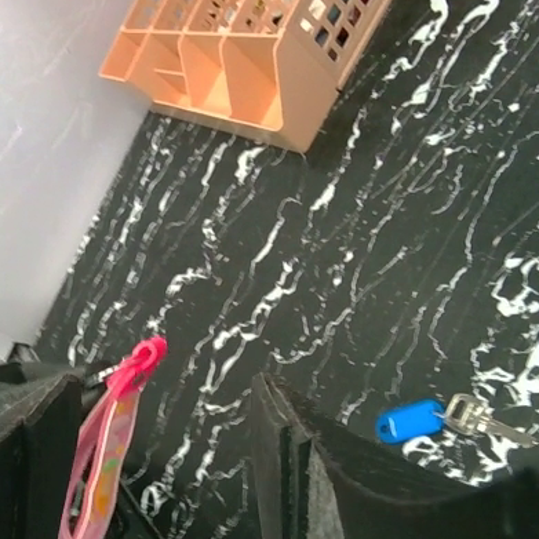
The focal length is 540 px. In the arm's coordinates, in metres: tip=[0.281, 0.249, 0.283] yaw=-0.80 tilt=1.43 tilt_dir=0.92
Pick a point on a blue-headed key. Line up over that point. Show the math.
Blue-headed key: at (407, 421)
Spot straight below the gripper: (503, 494)
Offset right in the picture ≈ -0.045 m
Offset up in the picture ≈ 0.053 m
Picture right, in the arm's axes = (cos(yaw), sin(yaw)) = (cos(-0.80), sin(-0.80)) = (0.697, -0.717)
Picture up, in the arm's axes = (-sin(yaw), cos(yaw)) = (0.717, 0.697)
Move = offset right × picture right + offset up × picture up = -0.045 × (0.697, -0.717) + 0.053 × (0.717, 0.697) = (0.007, 0.069) m
New position = tip + move = (0.281, 0.249) + (0.007, 0.069) = (0.288, 0.318) m
Distance to move = √(0.007² + 0.069²) = 0.069 m
Lined up before moving (within 0.02 m)? 0.069 ≥ 0.02, so no
